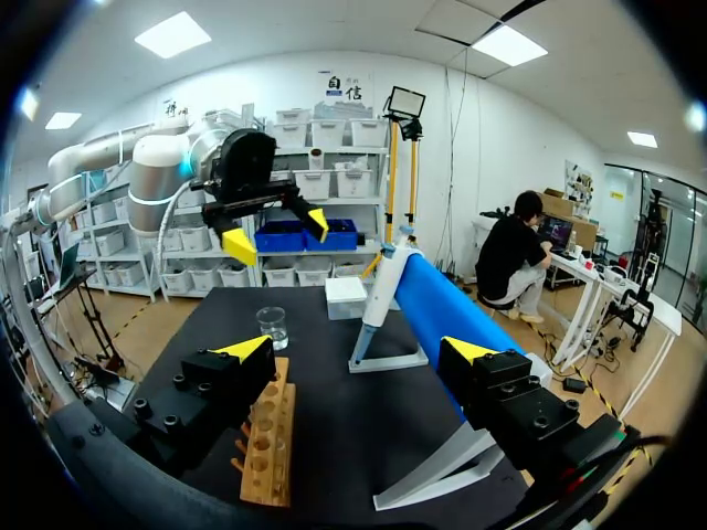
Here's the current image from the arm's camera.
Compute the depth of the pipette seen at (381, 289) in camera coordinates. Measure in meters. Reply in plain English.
The distance between the lens and the pipette seen at (381, 289) is 0.30 m.
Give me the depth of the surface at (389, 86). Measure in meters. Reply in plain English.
Measured from the camera, the surface at (389, 86) is 1.97 m away.
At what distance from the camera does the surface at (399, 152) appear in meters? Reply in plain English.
The surface at (399, 152) sits 2.20 m from the camera.
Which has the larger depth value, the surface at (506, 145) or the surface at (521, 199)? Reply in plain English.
As for the surface at (506, 145) and the surface at (521, 199), the farther away is the surface at (506, 145).
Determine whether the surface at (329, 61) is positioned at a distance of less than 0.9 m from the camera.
no
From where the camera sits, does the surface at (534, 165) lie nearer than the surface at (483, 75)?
no
